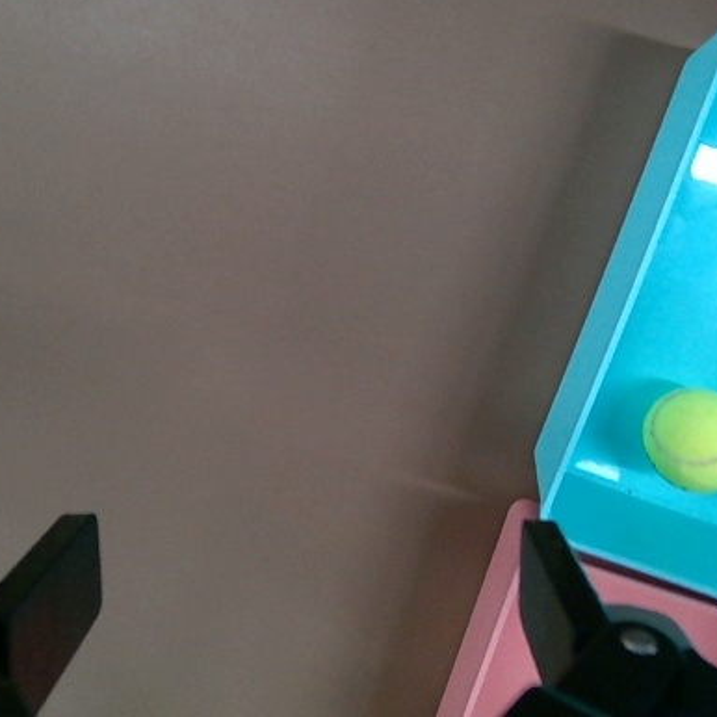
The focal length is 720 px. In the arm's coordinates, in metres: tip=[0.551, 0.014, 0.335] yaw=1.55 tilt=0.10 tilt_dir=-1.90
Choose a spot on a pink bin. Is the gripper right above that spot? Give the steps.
Pink bin: pixel (480, 664)
Going straight down, the gripper lands at: (391, 318)
Offset right in the image ≈ 0.056 m
Offset up in the image ≈ -0.196 m
Image right, in the arm's axes = (cos(yaw), sin(yaw)) = (cos(1.55), sin(1.55)) = (0.021, 1.000)
Image up, in the arm's axes = (-sin(yaw), cos(yaw)) = (-1.000, 0.021)
Move = offset right × image right + offset up × image up = 0.056 × (0.021, 1.000) + (-0.196) × (-1.000, 0.021) = (0.197, 0.052) m
New position = tip + move = (0.551, 0.014) + (0.197, 0.052) = (0.748, 0.066) m
Distance to move = √(0.197² + 0.052²) = 0.204 m
Lined up (within 0.02 m)? 0.204 ≥ 0.02, so no
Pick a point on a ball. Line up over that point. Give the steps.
Ball: pixel (697, 441)
Going straight down, the gripper lands at: (391, 318)
Offset right in the image ≈ 0.190 m
Offset up in the image ≈ -0.069 m
Image right, in the arm's axes = (cos(yaw), sin(yaw)) = (cos(1.55), sin(1.55)) = (0.021, 1.000)
Image up, in the arm's axes = (-sin(yaw), cos(yaw)) = (-1.000, 0.021)
Move = offset right × image right + offset up × image up = 0.190 × (0.021, 1.000) + (-0.069) × (-1.000, 0.021) = (0.073, 0.189) m
New position = tip + move = (0.551, 0.014) + (0.073, 0.189) = (0.624, 0.203) m
Distance to move = √(0.073² + 0.189²) = 0.203 m
Lined up before the move (within 0.02 m)? 0.203 ≥ 0.02, so no
